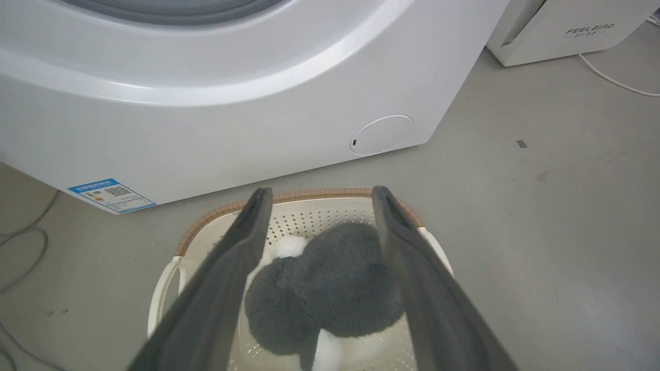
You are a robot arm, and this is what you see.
Need depth of pixel [197, 127] from the camera. I need it in centimeters. Reply in plain English.
Answer: It's 31.7 cm away.
Give me the range from the camera to pixel [355, 166]. I need it in centimeters. Reply in plain English.
Answer: 52.1 cm from the camera.
How far is pixel [71, 71] from where the picture was taken, in centimeters? Reply in plain English.
Answer: The camera is 23.2 cm from pixel [71, 71].
Determine the distance from pixel [425, 45] to pixel [355, 166]. I need it in centimeters. Reply in plain English.
Answer: About 27.1 cm apart.
